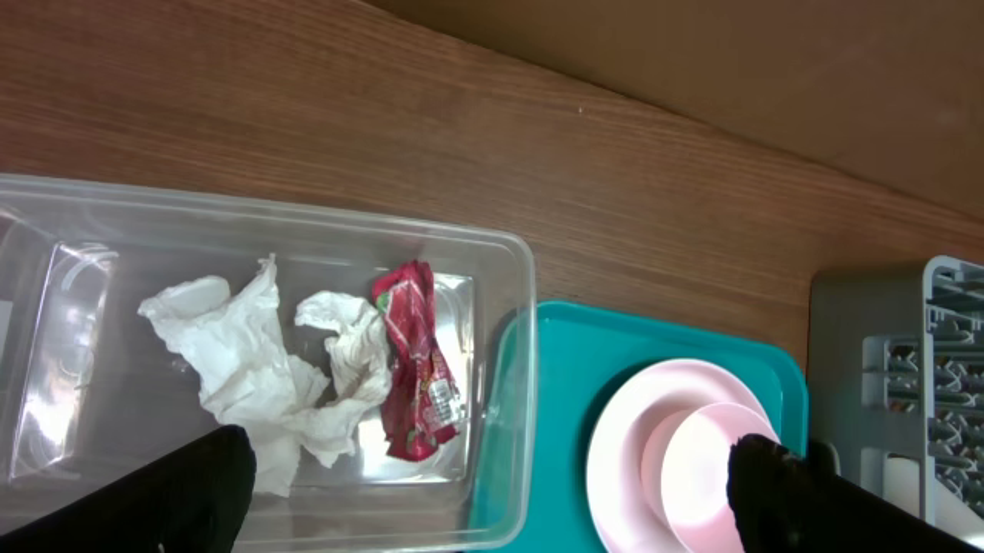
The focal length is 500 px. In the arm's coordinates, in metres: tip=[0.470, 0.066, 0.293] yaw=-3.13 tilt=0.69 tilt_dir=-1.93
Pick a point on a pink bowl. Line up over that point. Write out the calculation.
Pink bowl: pixel (692, 440)
Spot straight below the gripper: (383, 390)
Error right in the image ≈ 0.237 m
Error up in the image ≈ -0.039 m
Image right, in the arm's axes = (cos(yaw), sin(yaw)) = (cos(-3.13), sin(-3.13)) = (-1.000, -0.012)
Image up, in the arm's axes = (-sin(yaw), cos(yaw)) = (0.012, -1.000)
Move = error right · image right + error up · image up = 0.237 · (-1.000, -0.012) + (-0.039) · (0.012, -1.000) = (-0.237, 0.036) m
Goal = tip + move = (0.470, 0.066) + (-0.237, 0.036) = (0.233, 0.102) m
Length of the move = √((-0.237)² + 0.036²) = 0.240 m
Lined up before moving (within 0.02 m)? 0.240 ≥ 0.02, so no
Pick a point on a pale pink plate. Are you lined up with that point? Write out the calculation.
Pale pink plate: pixel (681, 384)
Spot straight below the gripper: (383, 390)
Error right in the image ≈ 0.253 m
Error up in the image ≈ 0.002 m
Image right, in the arm's axes = (cos(yaw), sin(yaw)) = (cos(-3.13), sin(-3.13)) = (-1.000, -0.012)
Image up, in the arm's axes = (-sin(yaw), cos(yaw)) = (0.012, -1.000)
Move = error right · image right + error up · image up = 0.253 · (-1.000, -0.012) + 0.002 · (0.012, -1.000) = (-0.253, -0.005) m
Goal = tip + move = (0.470, 0.066) + (-0.253, -0.005) = (0.217, 0.061) m
Length of the move = √((-0.253)² + (-0.005)²) = 0.253 m
Lined up (within 0.02 m)? 0.253 ≥ 0.02, so no
